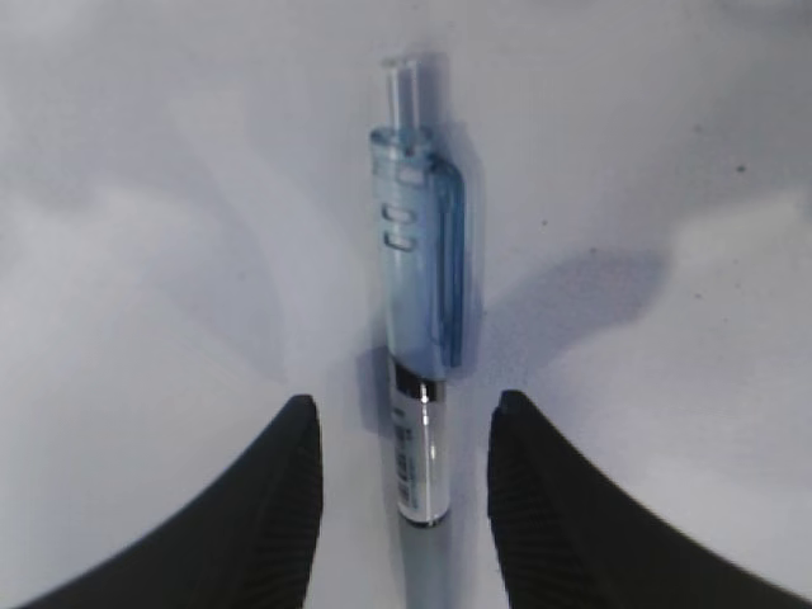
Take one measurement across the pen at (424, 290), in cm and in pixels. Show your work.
Physical size ~ 1.4 cm
Edges: (385, 293), (462, 289)
Apparent size = sqrt((462 - 385)**2 + (293 - 289)**2) = 77 px
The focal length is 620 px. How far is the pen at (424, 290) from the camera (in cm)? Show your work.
Distance = focal length * physical size / apparent size = 620 * 1.4 / 77 = 11.3 cm
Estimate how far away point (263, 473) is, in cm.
8.7
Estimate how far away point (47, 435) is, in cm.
14.0
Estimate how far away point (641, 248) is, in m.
0.12
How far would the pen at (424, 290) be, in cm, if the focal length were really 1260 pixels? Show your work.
Distance = focal length * physical size / apparent size = 1260 * 1.4 / 77 = 22.9 cm
